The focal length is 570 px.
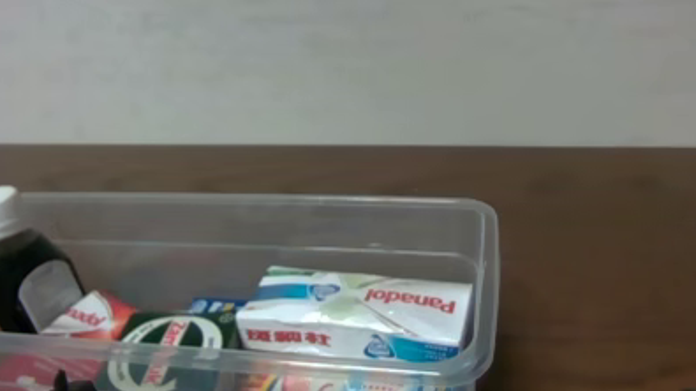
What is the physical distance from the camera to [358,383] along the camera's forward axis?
23.5cm

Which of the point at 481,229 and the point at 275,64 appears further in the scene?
the point at 275,64

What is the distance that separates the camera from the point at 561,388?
0.307m

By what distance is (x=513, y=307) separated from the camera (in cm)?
37.1

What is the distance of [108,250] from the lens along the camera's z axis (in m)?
0.378

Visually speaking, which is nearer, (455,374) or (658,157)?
(455,374)

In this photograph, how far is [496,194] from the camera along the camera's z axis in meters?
0.507

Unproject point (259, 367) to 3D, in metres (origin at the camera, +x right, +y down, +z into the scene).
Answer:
(-0.035, 0.069, 0.229)

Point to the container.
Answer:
[478,282]

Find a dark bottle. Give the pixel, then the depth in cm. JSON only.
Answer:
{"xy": [4, 272], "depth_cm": 33.9}

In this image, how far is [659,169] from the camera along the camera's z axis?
51.6 centimetres

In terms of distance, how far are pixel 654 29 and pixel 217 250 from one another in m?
0.430

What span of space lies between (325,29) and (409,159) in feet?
0.518

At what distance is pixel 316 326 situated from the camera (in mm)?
288

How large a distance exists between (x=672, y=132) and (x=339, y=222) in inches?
15.56

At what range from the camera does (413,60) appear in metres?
0.582

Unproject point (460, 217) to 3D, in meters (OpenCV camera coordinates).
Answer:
(0.061, 0.012, 0.305)

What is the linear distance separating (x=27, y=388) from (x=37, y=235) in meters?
0.109

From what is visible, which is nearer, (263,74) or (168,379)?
(168,379)
